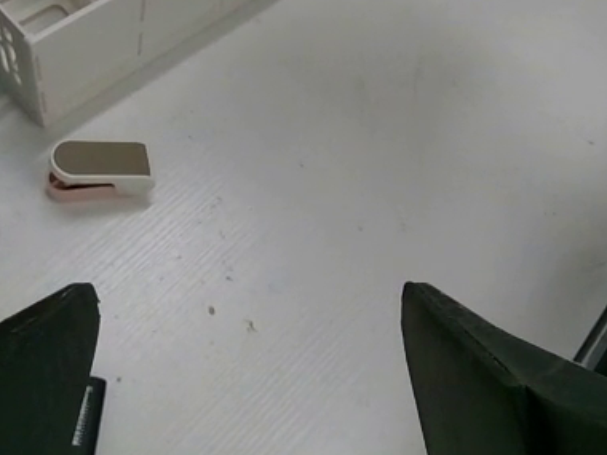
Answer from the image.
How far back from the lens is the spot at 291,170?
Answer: 17.7 inches.
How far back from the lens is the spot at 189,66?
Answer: 18.1 inches.
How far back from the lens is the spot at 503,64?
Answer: 21.8 inches.
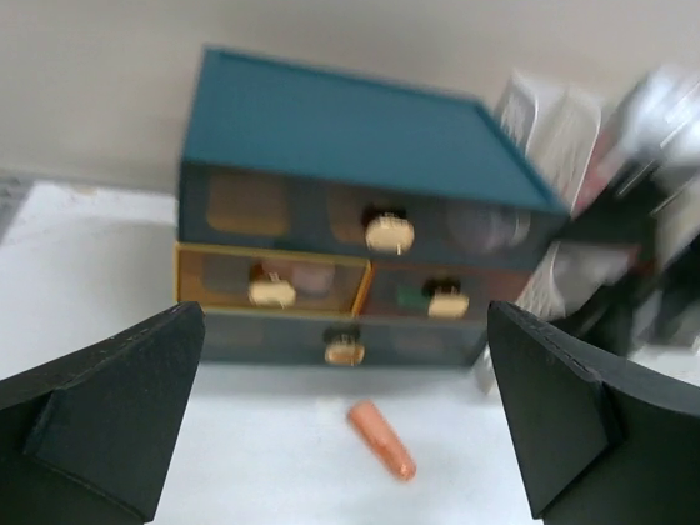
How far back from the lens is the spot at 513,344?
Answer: 5.0 inches.
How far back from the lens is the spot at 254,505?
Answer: 15.7 inches.
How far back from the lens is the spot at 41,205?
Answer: 24.0 inches.
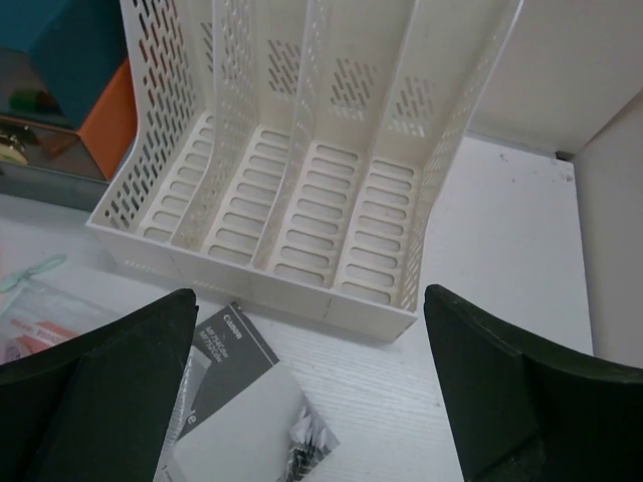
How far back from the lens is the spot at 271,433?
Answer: 14.9 inches.
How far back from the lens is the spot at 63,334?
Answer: 15.9 inches.
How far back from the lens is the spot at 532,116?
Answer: 22.5 inches.
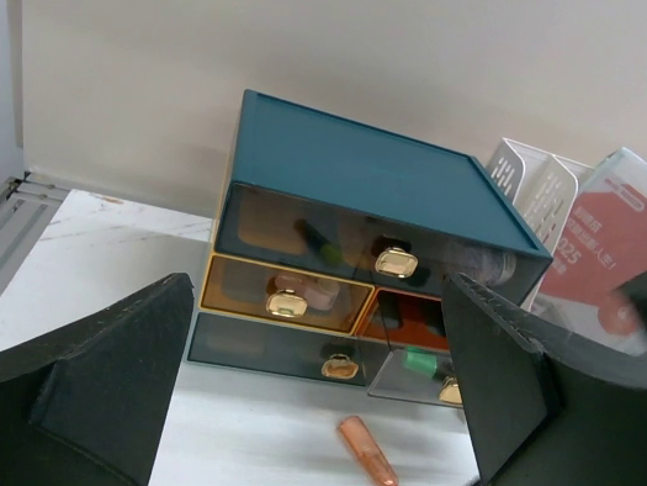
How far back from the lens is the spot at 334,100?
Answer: 27.1 inches.
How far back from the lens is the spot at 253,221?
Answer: 16.7 inches.
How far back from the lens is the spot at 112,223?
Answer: 26.3 inches.
